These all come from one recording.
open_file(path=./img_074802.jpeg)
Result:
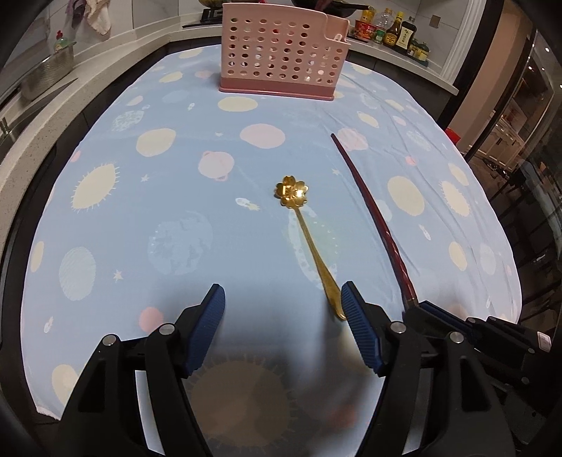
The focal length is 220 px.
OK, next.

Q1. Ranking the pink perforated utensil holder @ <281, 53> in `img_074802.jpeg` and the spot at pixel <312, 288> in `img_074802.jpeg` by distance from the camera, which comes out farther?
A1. pink perforated utensil holder @ <281, 53> in `img_074802.jpeg`

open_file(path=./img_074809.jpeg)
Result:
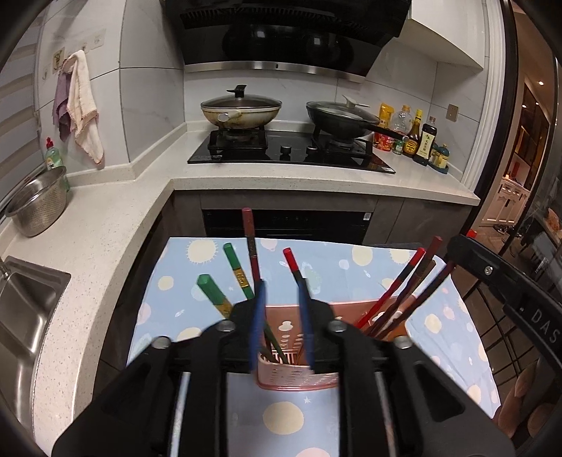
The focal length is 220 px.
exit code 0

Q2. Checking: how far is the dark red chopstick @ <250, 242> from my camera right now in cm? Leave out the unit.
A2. 16.8

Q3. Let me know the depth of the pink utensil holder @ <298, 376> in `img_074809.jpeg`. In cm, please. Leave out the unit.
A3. 18.3

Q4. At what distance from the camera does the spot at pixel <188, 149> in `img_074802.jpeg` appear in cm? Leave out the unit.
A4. 19.4

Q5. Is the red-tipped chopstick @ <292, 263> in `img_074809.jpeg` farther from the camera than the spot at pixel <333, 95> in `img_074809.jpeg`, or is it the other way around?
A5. spot at pixel <333, 95> in `img_074809.jpeg`

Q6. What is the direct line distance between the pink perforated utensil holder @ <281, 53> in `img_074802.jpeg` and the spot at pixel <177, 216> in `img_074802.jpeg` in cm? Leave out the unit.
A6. 25.1

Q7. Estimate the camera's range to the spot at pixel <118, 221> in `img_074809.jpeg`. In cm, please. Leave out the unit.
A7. 39.1

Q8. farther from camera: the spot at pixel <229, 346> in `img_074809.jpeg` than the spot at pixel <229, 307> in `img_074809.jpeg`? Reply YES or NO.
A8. NO.

